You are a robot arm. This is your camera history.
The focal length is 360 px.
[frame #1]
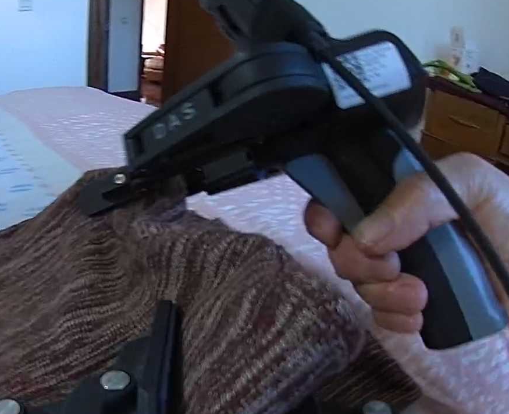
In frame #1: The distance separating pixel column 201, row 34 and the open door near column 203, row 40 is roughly 6 centimetres.
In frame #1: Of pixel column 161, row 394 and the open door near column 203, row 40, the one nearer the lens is pixel column 161, row 394.
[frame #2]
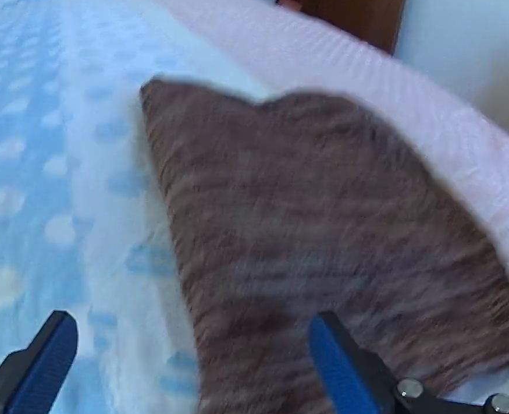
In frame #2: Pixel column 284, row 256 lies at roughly 17 centimetres from the camera.
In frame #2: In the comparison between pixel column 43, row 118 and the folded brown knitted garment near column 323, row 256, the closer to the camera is the folded brown knitted garment near column 323, row 256.
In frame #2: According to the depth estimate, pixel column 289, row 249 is 17 centimetres from the camera.
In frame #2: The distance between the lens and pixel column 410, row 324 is 17 centimetres.
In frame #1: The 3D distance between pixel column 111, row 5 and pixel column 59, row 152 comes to 385 centimetres.
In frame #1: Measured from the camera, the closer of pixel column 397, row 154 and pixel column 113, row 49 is pixel column 397, row 154.
